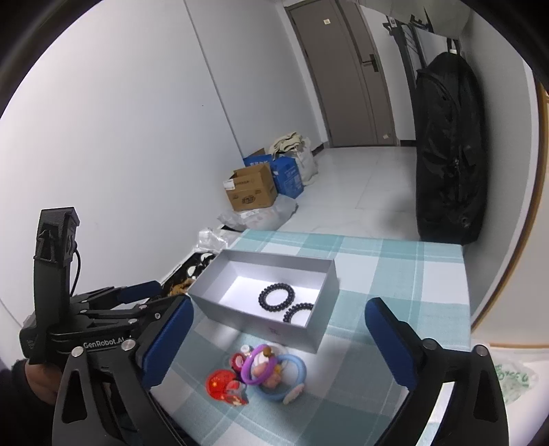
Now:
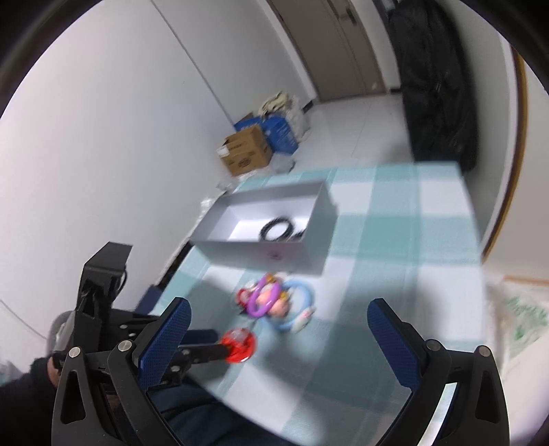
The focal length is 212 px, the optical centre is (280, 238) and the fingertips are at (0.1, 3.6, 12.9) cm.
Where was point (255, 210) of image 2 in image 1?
[257, 270]
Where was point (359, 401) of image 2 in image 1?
out of view
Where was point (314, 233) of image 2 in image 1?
[317, 316]
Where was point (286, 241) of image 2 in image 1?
[287, 315]
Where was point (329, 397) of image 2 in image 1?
out of view
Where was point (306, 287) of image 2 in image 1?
[301, 363]
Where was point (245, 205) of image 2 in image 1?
[247, 263]
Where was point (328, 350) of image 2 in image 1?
[316, 423]
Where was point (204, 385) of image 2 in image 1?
[191, 433]
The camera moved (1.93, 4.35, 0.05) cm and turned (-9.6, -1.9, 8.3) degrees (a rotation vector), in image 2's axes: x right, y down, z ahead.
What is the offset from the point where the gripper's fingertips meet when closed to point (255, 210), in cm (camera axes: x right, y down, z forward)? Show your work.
Match in image 1: (257, 270)
Lens distortion: small
With the camera's turn undone = (257, 270) rotated by (9.6, 1.9, -8.3) degrees = (267, 237)
Disparity in y = 237 - 210 = 27 px
Pixels from centre = 237 - 238 = -1 px
Depth = (focal length · move down - pixels from centre · move ahead) / disparity = (212 · 4.35 - (-1) · 0.05) / 27 = (922.2 - (-0.05)) / 27 = 922.25 / 27 = 34.2 cm
Right of the camera = (x - centre x) · depth / focal length = (255 - 280) · 34.2 / 212 = -4.0 cm
Down from the camera = (y - centre y) · depth / focal length = (210 - 238) · 34.2 / 212 = -4.5 cm
From the fingertips = (right, down, depth) - fingertips = (-4.0, -4.5, 34.2) - (0.1, 3.6, 12.9) = (-4.1, -8.1, 21.3) cm
Would the fingertips close on that exact spot? no
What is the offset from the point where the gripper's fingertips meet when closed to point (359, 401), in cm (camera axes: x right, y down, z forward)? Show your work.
Match in image 1: out of view, so can't triangulate
Depth by eye ≈ 12.6 cm
Right of the camera ≈ 6.5 cm
Down from the camera ≈ 13.4 cm
From the fingertips = (right, down, depth) - fingertips = (6.5, 13.4, 12.6) - (0.1, 3.6, 12.9) = (6.4, 9.8, -0.3) cm
Would the fingertips close on that exact spot? no
